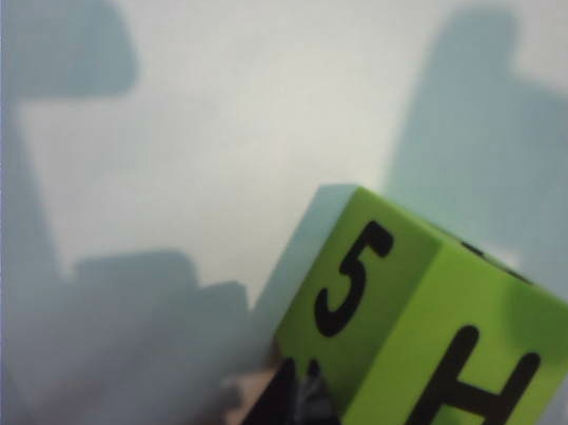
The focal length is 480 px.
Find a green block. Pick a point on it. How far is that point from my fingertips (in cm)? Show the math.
Where the fingertips would meet: at (299, 378), depth ≈ 9.5 cm
Green block: at (434, 343), depth ≈ 9.7 cm
Ahead = object depth - fingertip depth = 9.7 - 9.5 = 0.2 cm
Right of the fingertips ≈ 2.7 cm
Down from the fingertips ≈ -0.6 cm
Straight-line distance = √(ahead² + right² + down²) = √(0.2² + 2.7² + (-0.6)²) = 2.8 cm
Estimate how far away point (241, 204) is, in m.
0.133
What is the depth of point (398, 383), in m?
0.096
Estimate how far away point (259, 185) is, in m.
0.134
